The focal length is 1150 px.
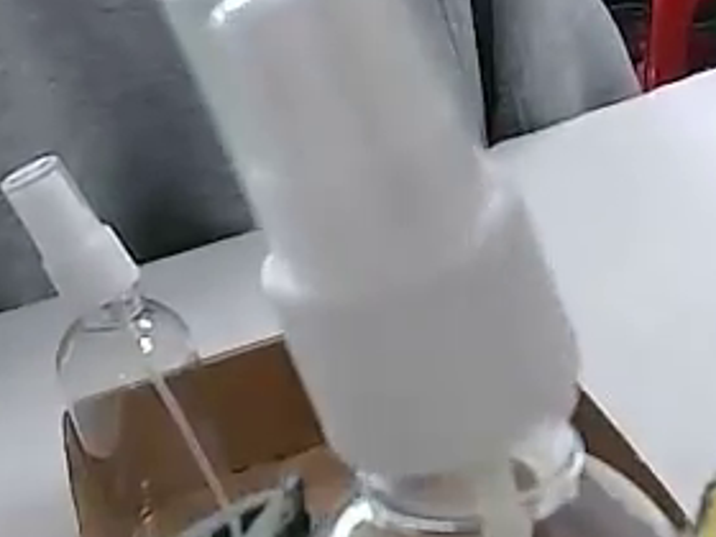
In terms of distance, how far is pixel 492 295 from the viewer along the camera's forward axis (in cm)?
12.5

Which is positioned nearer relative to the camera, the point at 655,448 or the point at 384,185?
the point at 384,185

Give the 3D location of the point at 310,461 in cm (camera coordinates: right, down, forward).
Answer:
(-1.7, 7.0, 42.0)

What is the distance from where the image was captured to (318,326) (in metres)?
0.127

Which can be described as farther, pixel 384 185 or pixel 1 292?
pixel 1 292

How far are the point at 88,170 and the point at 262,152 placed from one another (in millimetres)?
429

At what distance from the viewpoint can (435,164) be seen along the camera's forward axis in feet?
0.396

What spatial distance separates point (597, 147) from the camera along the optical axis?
1.915 ft

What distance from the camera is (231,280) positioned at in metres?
0.536

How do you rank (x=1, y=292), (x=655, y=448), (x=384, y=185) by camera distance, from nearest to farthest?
(x=384, y=185), (x=655, y=448), (x=1, y=292)

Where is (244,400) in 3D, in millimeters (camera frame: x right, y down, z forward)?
(-40, 47, 411)

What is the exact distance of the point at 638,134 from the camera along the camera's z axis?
1.925 feet

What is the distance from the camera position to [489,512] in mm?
134

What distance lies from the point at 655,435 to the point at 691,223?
0.141 meters

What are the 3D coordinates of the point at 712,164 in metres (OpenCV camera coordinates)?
(0.172, -0.050, 0.550)

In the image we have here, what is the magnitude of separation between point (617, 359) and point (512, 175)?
15.5 centimetres

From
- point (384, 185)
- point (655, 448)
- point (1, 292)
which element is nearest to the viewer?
point (384, 185)

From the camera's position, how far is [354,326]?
0.409 feet

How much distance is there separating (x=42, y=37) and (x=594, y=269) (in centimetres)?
25.3

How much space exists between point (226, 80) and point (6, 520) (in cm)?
34.6

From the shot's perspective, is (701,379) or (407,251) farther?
(701,379)

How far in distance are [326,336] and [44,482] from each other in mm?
342

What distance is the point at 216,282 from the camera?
53.6 centimetres
